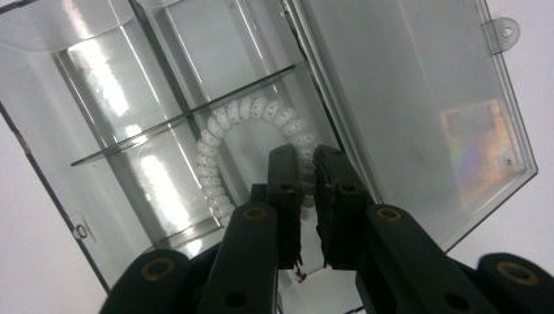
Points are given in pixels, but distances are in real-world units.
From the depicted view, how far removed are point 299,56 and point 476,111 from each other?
11.8cm

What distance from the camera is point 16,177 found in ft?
0.518

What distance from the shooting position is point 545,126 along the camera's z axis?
185mm

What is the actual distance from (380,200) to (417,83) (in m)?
0.076

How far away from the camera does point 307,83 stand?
0.165 meters

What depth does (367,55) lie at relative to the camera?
0.168 metres

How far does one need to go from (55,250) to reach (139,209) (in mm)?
55

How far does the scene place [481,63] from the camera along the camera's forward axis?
175 millimetres

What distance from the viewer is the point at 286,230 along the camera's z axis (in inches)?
3.05

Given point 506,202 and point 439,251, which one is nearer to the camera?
point 439,251

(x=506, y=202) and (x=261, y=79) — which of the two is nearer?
(x=261, y=79)

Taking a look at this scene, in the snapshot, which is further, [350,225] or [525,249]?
[525,249]

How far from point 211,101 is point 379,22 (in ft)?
0.355

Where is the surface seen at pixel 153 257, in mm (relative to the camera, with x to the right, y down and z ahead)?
(-26, 22, 61)

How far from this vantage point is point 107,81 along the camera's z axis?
6.08 inches

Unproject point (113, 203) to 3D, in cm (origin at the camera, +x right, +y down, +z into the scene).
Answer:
(-9.5, 2.7, 16.4)

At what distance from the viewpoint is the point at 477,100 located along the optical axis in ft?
0.584
